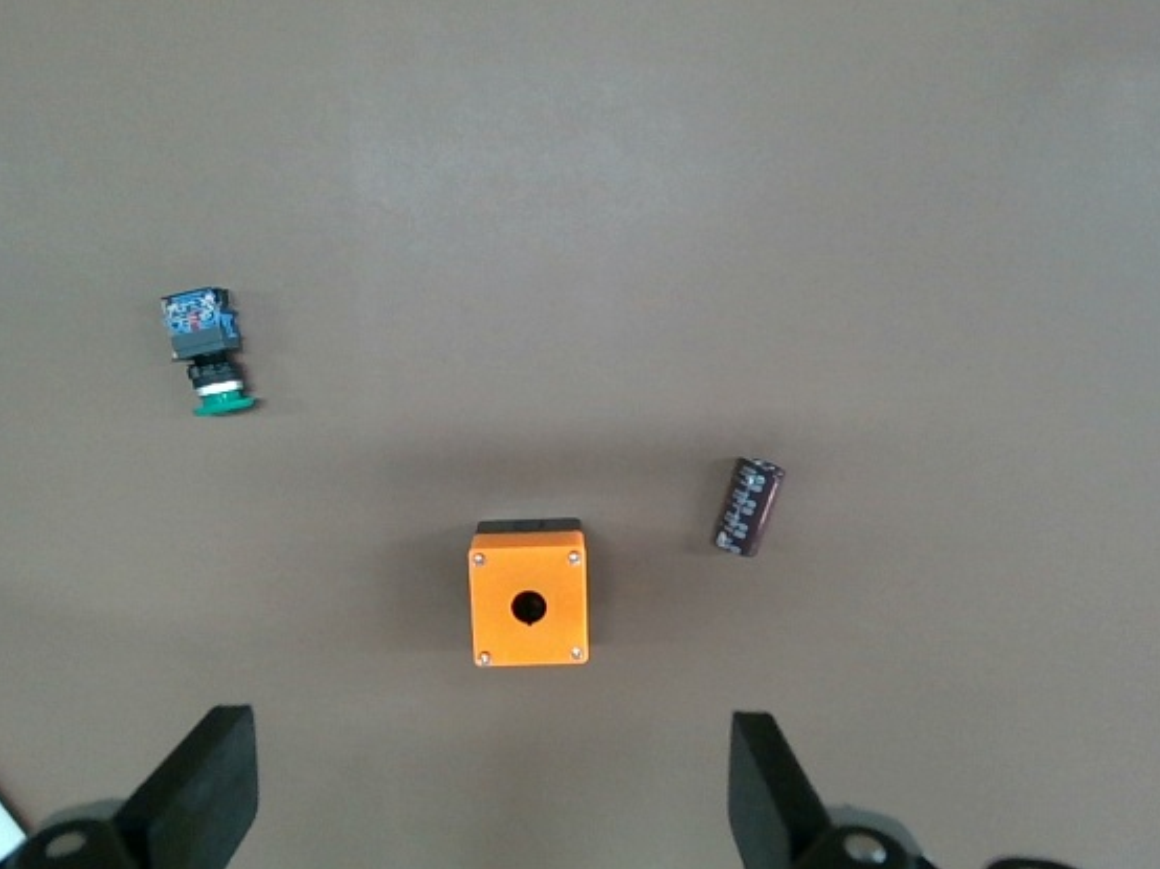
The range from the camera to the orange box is 0.50 m.
